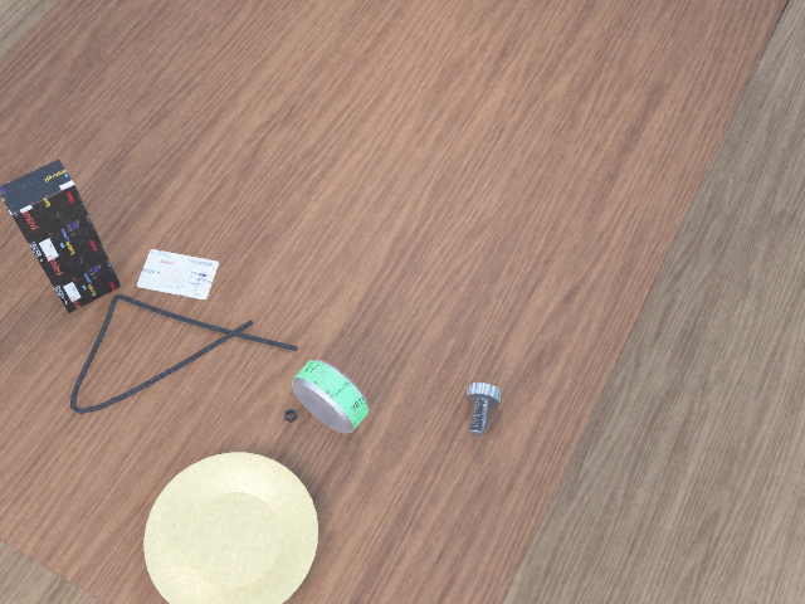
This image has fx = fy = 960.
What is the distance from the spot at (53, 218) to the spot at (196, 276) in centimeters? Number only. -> 21
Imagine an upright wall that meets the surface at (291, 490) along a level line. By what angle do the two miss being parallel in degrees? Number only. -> 66
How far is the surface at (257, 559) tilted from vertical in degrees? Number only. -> 90
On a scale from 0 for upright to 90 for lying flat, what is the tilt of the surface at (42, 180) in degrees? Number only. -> 90
